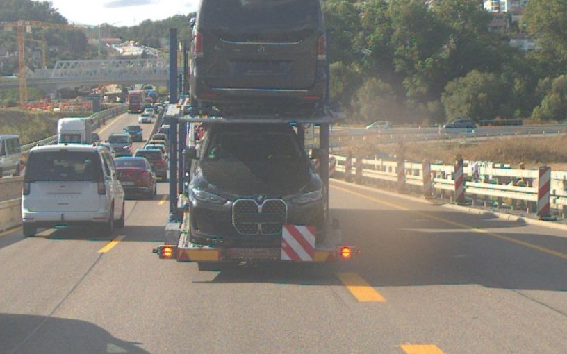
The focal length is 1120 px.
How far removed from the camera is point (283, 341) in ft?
32.0

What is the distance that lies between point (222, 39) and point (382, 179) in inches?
1353

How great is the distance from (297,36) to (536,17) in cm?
1078

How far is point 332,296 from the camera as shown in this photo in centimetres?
1286

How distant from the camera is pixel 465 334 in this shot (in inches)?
390

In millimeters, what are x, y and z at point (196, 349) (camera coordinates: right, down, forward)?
(-722, 1360, 9301)

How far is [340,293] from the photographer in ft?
43.3

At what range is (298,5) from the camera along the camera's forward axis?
1459cm

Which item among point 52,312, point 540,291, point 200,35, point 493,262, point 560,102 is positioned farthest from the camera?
point 560,102

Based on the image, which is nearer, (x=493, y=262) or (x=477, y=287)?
(x=477, y=287)

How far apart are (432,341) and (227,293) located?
4007mm

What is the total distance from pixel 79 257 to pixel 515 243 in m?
7.70

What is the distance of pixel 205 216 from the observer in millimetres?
14409

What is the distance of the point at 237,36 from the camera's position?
14.7m

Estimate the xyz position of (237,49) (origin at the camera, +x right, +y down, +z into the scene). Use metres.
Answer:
(-0.60, -1.60, 14.66)

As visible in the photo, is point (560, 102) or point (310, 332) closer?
point (310, 332)

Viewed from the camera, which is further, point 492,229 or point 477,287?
point 492,229

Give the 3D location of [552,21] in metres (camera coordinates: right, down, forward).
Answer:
(5.74, -3.17, 24.06)

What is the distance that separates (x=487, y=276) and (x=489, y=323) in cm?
391

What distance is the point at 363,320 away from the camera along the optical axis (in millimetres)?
10977

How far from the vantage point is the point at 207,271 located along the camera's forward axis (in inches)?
598

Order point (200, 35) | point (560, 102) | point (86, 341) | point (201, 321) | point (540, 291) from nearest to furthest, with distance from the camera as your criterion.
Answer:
point (86, 341), point (201, 321), point (540, 291), point (200, 35), point (560, 102)

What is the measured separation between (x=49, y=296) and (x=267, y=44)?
4242 millimetres
